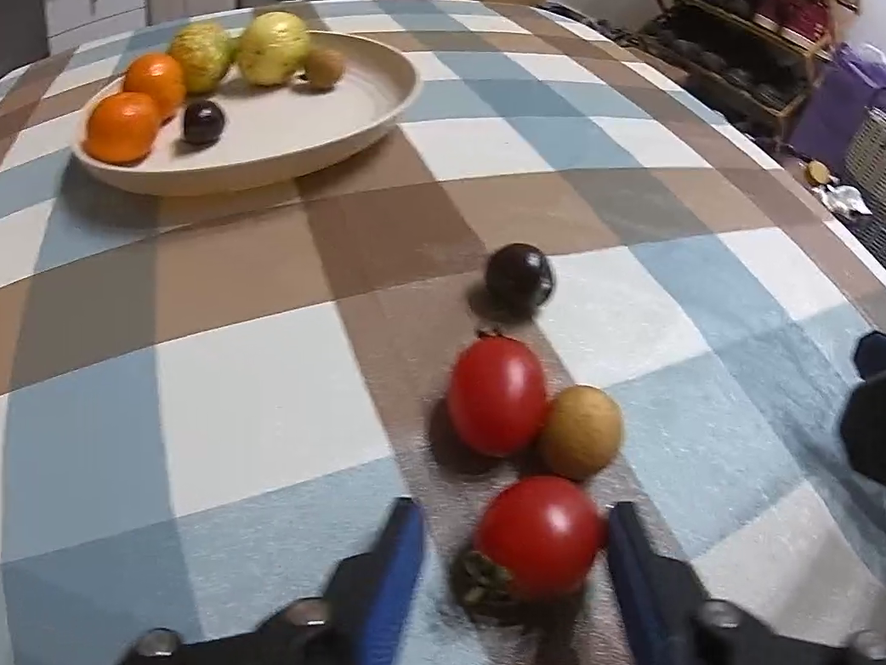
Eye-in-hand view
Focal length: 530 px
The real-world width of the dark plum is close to 27 millimeters.
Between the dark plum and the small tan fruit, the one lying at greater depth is the dark plum.
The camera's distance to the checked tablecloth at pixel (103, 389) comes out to 151 millimeters.
